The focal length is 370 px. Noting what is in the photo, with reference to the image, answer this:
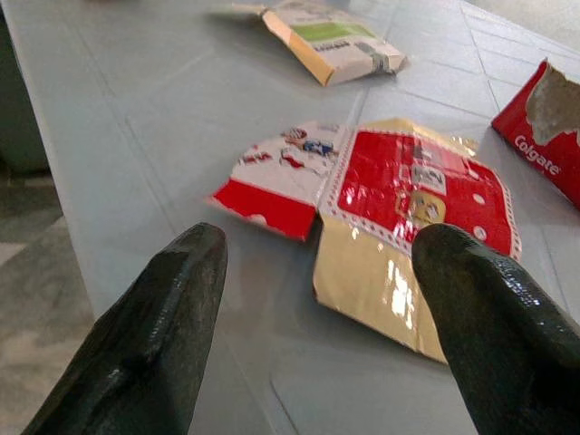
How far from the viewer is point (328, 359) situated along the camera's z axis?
11.2 cm

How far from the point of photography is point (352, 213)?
15.0cm

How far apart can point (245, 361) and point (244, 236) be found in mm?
50

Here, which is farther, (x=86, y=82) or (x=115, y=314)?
(x=86, y=82)

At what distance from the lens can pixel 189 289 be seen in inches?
2.73

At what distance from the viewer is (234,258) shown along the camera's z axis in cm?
13.4

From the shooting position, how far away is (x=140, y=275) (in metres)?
0.071

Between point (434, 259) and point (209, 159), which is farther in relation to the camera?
point (209, 159)

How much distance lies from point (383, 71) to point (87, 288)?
0.925 feet

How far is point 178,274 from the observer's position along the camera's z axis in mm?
71

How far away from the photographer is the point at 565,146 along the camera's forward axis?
0.706 feet

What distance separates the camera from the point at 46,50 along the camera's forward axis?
0.705ft

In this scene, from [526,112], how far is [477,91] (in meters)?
0.094

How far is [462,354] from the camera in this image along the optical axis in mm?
77

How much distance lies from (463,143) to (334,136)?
0.099 m

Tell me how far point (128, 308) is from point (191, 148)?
124mm

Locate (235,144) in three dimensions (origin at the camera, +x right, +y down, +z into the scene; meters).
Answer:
(-0.028, -0.036, 0.188)

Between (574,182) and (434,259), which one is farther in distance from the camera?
(574,182)

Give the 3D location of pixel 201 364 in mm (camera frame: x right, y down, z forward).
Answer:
(-20, 34, 83)

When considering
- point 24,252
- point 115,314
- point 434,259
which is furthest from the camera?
point 24,252

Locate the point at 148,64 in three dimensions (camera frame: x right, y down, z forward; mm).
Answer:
(-89, -94, 229)

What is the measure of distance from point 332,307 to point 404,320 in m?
0.025

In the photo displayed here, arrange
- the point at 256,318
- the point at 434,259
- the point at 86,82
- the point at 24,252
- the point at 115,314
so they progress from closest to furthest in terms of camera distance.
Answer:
1. the point at 115,314
2. the point at 434,259
3. the point at 256,318
4. the point at 86,82
5. the point at 24,252
